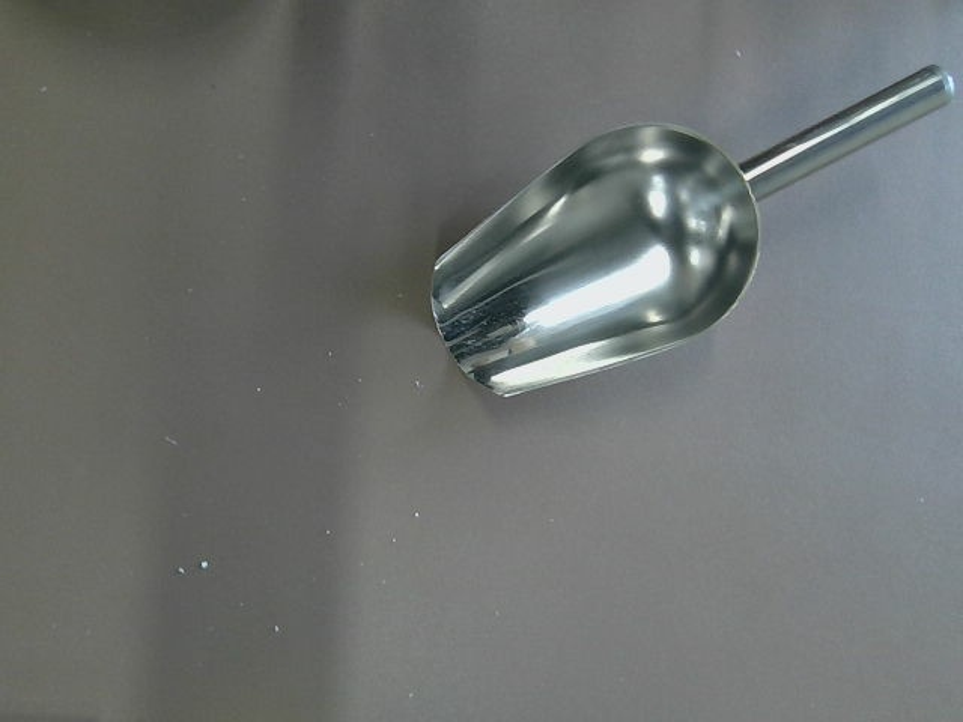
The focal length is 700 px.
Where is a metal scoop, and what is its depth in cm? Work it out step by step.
Location: (626, 248)
Edges: (642, 126), (746, 283)
Apparent size = sqrt((746 - 642)**2 + (283 - 126)**2) = 188 px
Physical size ~ 8.2 cm
Distance from the camera = focal length * physical size / apparent size = 700 * 8.2 / 188 = 30.5 cm
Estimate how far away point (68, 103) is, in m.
0.326
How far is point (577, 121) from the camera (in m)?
0.339
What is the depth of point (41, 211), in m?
0.325
